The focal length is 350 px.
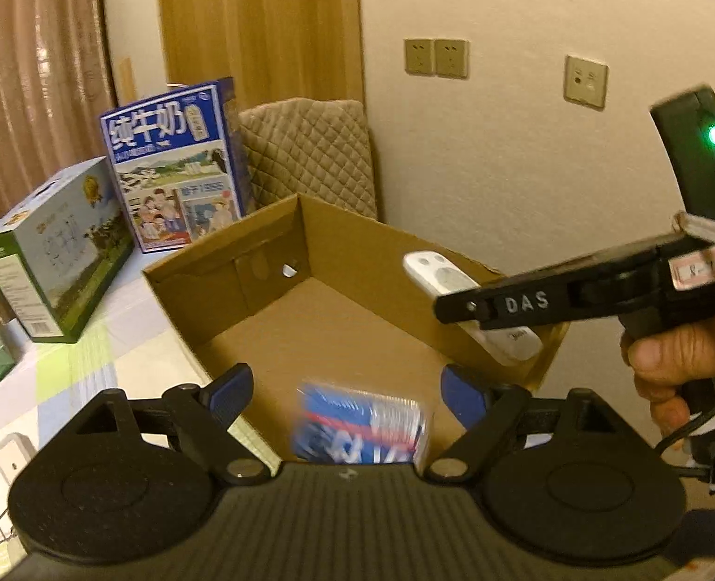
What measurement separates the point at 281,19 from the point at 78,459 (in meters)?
0.803

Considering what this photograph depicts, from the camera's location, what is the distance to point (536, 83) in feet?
1.681

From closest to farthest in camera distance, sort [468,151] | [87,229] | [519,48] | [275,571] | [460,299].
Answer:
[275,571] → [460,299] → [87,229] → [519,48] → [468,151]

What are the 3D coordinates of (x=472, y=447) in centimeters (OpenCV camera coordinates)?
(2.5, 3.4, 6.8)

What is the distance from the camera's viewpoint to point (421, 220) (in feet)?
3.001

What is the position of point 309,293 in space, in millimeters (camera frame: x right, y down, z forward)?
(-63, 4, 461)

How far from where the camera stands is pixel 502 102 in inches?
23.04

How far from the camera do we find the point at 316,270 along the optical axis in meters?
0.471

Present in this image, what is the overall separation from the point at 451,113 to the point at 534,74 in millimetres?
222

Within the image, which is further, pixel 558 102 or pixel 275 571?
pixel 558 102

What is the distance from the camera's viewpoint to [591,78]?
0.424 meters

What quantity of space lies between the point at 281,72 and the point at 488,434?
0.774m

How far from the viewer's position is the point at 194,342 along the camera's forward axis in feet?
1.252

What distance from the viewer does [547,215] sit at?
64.0 centimetres

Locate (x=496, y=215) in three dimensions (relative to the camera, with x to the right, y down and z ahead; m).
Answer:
(0.318, -0.170, 0.738)

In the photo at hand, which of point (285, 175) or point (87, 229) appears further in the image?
point (285, 175)

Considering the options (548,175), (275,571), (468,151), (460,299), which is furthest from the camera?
(468,151)

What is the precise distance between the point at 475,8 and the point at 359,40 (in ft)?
1.079

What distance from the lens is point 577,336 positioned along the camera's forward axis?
2.302 feet

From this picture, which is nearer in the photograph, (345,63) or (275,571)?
(275,571)

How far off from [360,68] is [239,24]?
357 millimetres

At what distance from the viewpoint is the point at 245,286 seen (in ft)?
1.329

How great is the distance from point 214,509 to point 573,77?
2.352 ft
